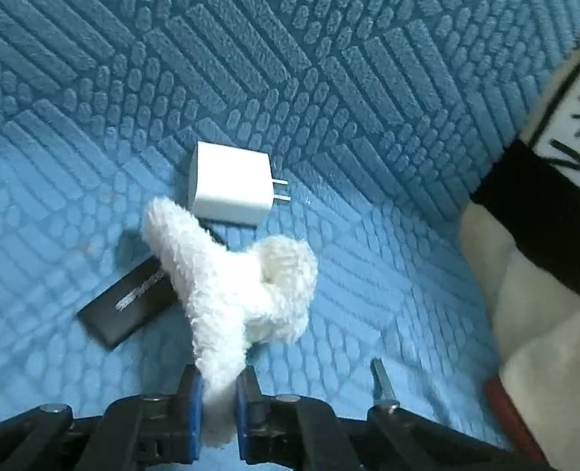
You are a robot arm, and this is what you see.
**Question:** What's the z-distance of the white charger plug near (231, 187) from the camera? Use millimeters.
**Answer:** I'd say 235 mm.

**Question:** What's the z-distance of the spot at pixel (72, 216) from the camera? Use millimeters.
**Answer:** I'd say 212 mm.

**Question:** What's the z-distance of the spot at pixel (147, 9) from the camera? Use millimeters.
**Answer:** I'd say 184 mm.

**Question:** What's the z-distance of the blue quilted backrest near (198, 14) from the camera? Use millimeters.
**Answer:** I'd say 192 mm.

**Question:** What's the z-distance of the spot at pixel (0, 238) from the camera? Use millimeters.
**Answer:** I'd say 189 mm.

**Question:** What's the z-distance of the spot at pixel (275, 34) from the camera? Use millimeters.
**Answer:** I'd say 207 mm.

